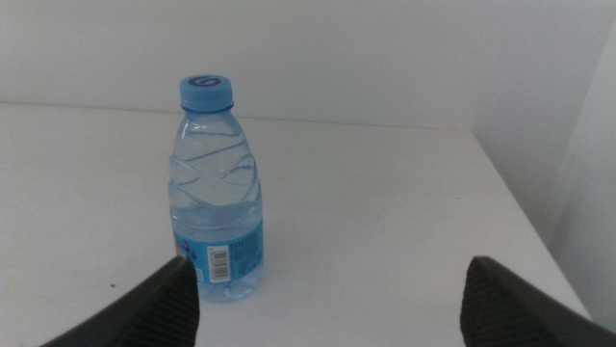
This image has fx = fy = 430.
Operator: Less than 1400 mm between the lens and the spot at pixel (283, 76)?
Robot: Yes
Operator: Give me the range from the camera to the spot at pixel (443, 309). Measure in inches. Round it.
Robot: 14 in
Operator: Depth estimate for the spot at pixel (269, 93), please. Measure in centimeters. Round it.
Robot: 64 cm
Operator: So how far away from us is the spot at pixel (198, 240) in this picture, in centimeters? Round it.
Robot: 30 cm
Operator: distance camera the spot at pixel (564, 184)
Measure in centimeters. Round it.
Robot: 66 cm
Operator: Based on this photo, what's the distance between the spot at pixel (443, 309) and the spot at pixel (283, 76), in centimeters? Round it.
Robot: 40 cm
